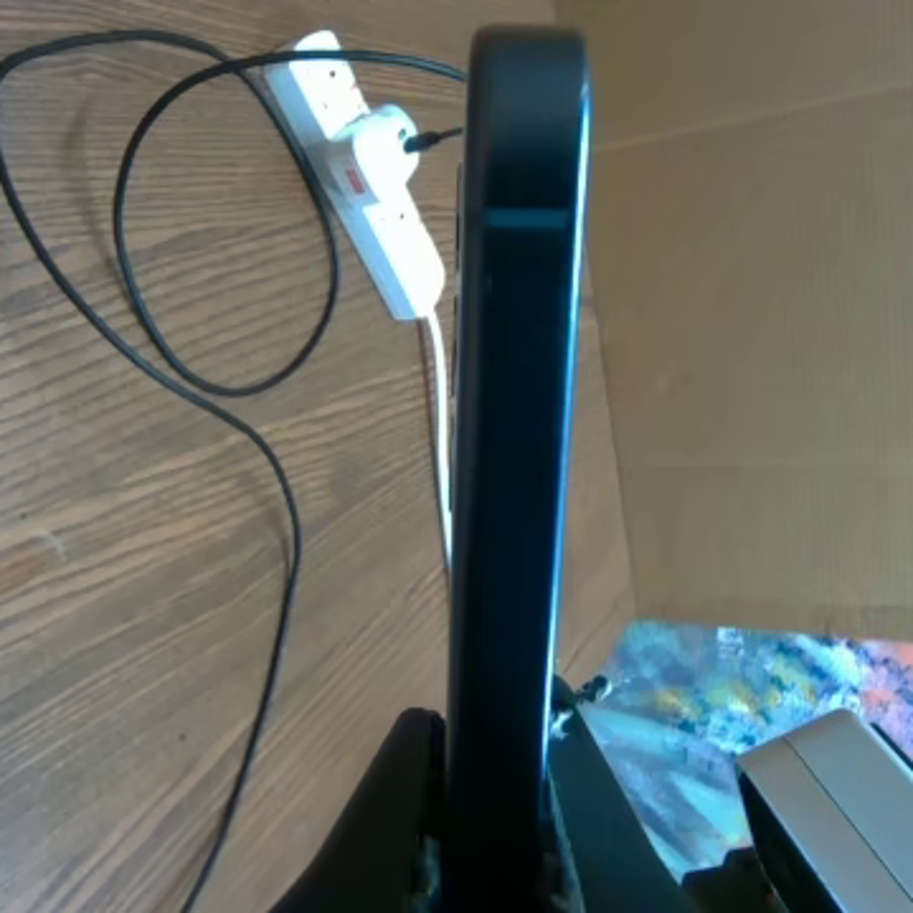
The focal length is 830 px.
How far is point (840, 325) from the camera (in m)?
0.88
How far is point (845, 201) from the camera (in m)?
0.84
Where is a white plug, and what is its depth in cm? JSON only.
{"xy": [353, 138], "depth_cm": 51.8}
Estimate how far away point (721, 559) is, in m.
1.02
